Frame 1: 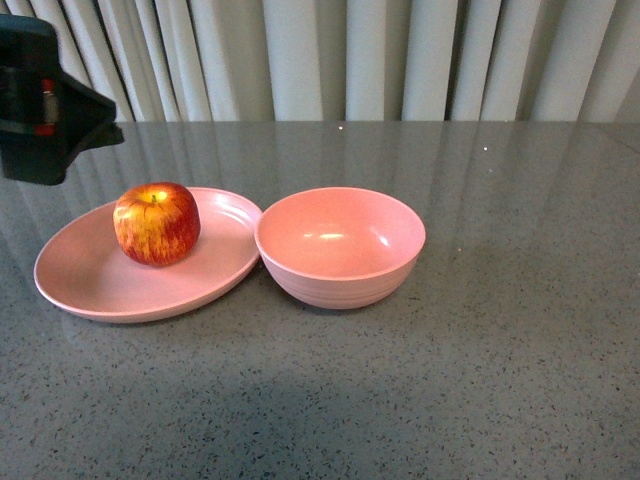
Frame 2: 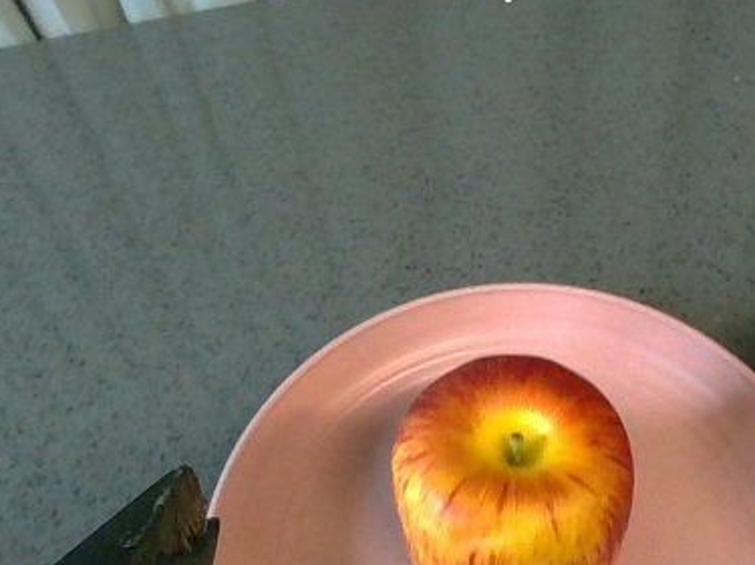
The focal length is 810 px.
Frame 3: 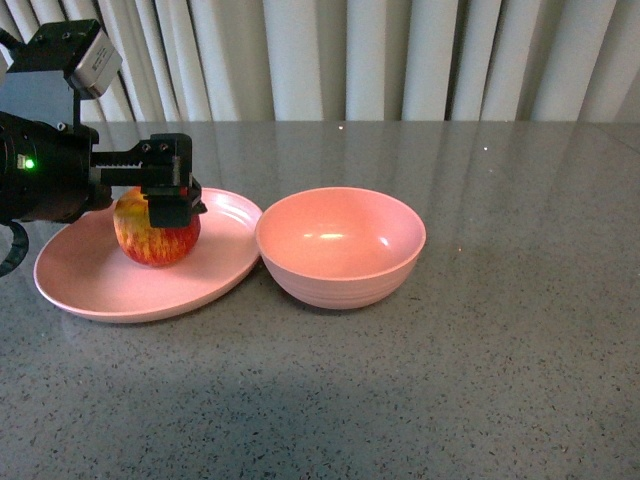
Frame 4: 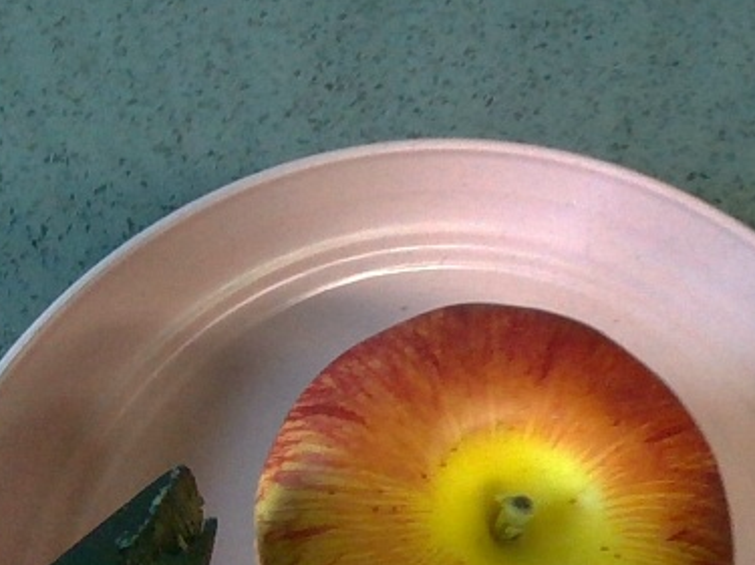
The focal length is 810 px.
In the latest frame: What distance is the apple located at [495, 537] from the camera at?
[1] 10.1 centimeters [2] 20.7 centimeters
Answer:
[1] 10.1 centimeters
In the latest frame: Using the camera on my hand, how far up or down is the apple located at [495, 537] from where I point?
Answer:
0.6 centimeters down
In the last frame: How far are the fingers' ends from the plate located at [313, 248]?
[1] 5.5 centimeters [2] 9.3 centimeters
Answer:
[2] 9.3 centimeters
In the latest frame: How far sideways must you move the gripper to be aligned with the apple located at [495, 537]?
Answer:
0.3 centimeters to the left
